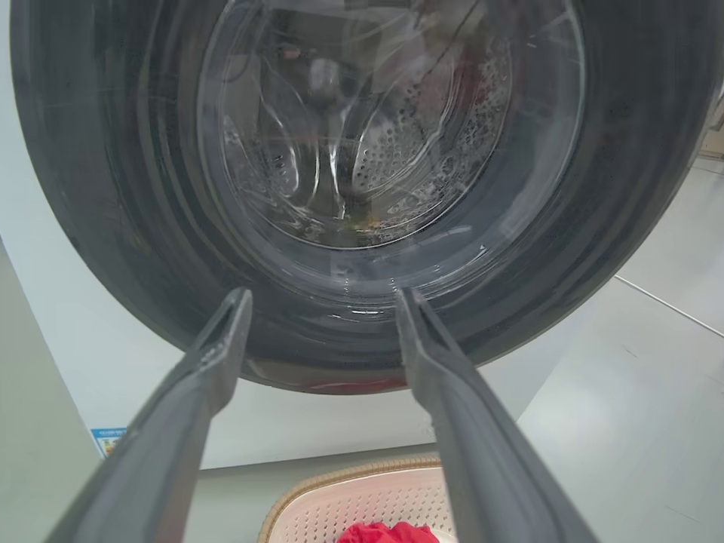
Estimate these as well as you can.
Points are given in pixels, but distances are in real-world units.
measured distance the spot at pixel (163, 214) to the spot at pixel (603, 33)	33.8 centimeters
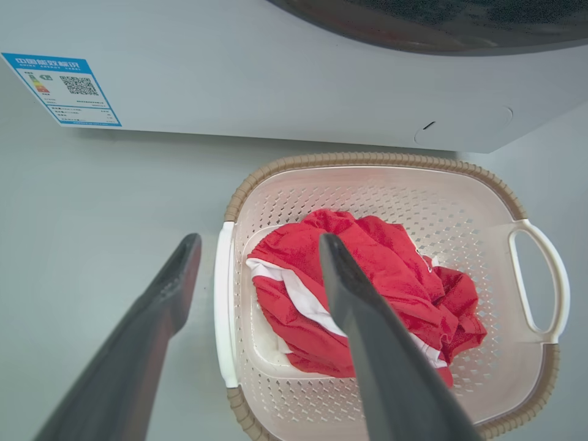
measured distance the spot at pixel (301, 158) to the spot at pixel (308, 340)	17.4 centimeters
